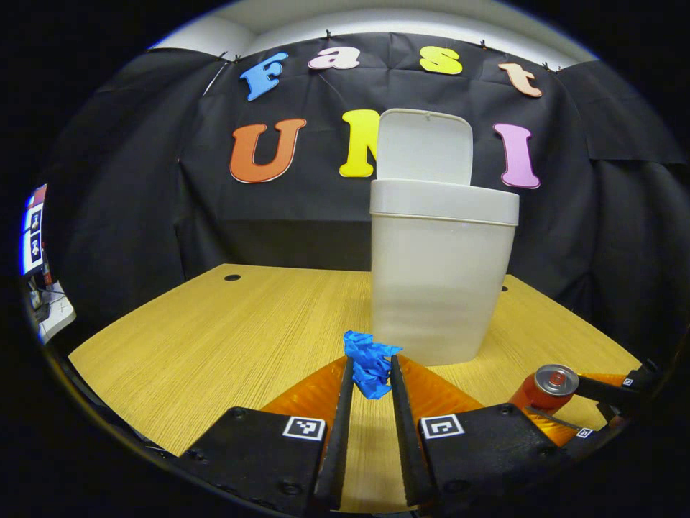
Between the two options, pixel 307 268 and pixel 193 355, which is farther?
pixel 307 268

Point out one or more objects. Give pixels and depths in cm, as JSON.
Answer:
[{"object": "can", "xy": [541, 388], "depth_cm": 9.8}, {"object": "desktop", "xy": [232, 339], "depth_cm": 33.5}, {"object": "garbage bin", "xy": [439, 277], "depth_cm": 23.9}]

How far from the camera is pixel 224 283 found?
0.575 metres

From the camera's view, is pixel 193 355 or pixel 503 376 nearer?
pixel 503 376

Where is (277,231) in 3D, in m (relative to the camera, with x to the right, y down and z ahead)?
(-0.224, -0.104, 0.736)

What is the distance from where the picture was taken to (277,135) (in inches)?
26.63

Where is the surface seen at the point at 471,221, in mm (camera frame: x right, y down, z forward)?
(132, -46, 214)

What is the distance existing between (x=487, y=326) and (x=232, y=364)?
0.369 metres

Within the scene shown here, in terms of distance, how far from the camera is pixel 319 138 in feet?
2.186

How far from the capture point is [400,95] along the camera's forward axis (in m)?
0.597

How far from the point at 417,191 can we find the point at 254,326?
0.362 m

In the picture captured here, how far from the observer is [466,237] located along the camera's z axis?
22.1 cm

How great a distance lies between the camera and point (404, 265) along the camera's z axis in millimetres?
243

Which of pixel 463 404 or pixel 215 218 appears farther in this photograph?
pixel 215 218

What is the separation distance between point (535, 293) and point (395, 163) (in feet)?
1.749

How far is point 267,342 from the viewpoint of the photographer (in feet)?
1.101

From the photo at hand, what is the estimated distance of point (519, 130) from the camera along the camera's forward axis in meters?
0.495

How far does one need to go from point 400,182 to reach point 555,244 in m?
0.779
